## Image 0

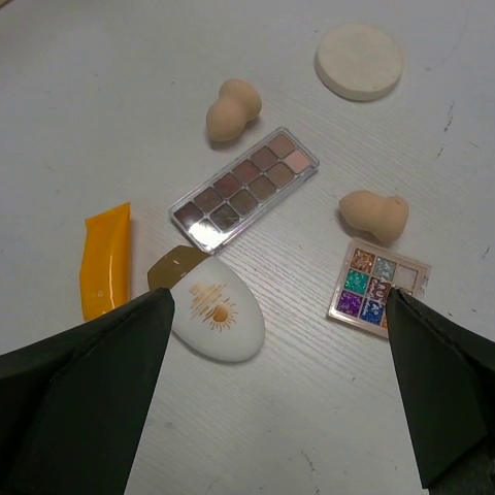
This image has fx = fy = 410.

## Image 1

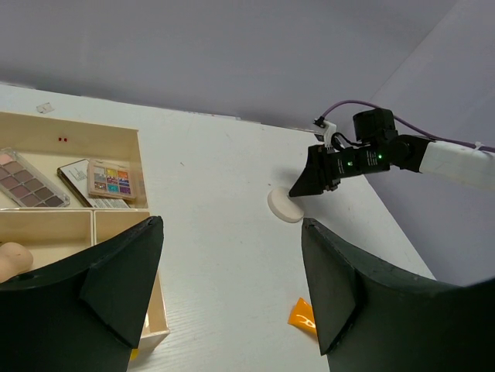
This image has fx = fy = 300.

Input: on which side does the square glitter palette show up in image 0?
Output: Right.
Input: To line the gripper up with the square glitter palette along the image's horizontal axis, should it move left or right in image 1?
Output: Left.
